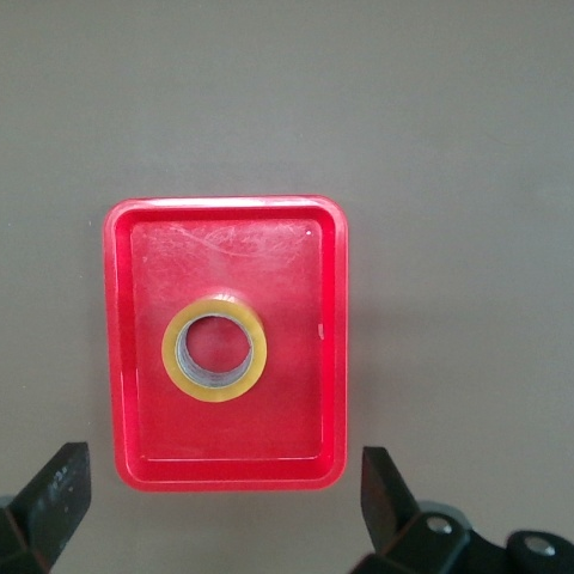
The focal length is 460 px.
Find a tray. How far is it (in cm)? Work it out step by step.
Pixel: (293, 419)
Edges: (224, 197), (230, 491)
Size in pixels = √((230 - 224)² + (491 - 197)²) = 294 px
Actual size ≈ 33.6 cm
Depth = focal length · actual size / size in pixels = 460 · 33.6 / 294 = 52.6 cm
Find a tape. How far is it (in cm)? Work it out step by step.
Pixel: (215, 392)
Edges: (214, 298), (214, 402)
Size in pixels = 402 - 298 = 104 px
Actual size ≈ 11.2 cm
Depth = focal length · actual size / size in pixels = 460 · 11.2 / 104 = 49.5 cm
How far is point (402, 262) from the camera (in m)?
0.530
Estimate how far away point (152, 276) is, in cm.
53.4
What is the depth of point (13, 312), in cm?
54.0
